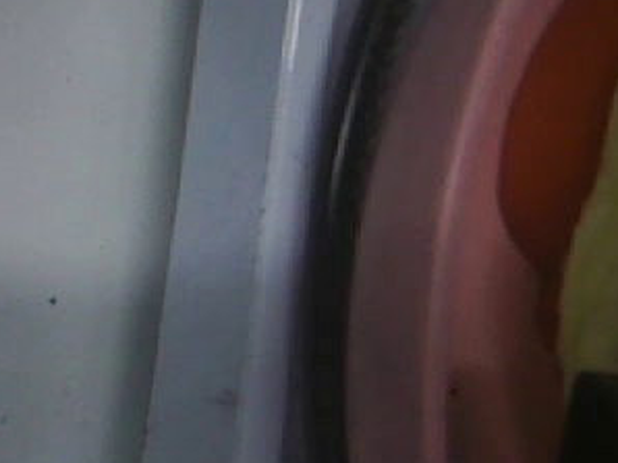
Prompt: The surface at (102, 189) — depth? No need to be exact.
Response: 7 inches.

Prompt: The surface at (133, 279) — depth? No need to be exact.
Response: 8 inches.

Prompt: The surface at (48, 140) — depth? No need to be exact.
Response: 7 inches.

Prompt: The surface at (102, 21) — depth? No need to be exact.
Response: 7 inches.

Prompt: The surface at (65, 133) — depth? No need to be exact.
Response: 7 inches.

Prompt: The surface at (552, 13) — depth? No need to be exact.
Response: 6 inches.

